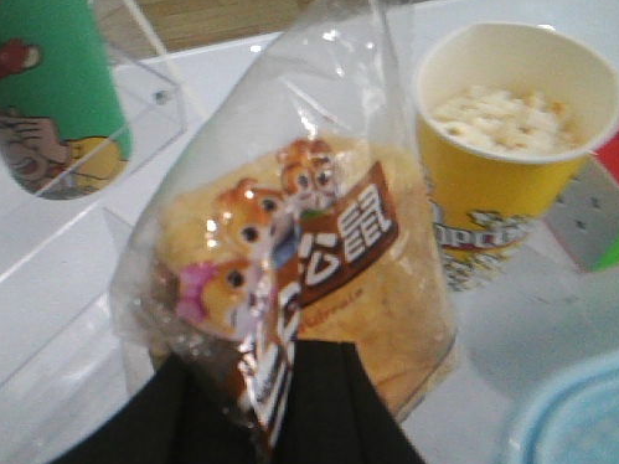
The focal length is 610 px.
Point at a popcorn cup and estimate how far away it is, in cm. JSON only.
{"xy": [489, 192], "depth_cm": 36.0}
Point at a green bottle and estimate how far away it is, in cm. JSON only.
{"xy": [17, 40], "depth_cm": 23.4}
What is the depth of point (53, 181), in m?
0.292
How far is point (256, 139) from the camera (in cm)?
12.1
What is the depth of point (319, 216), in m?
0.118
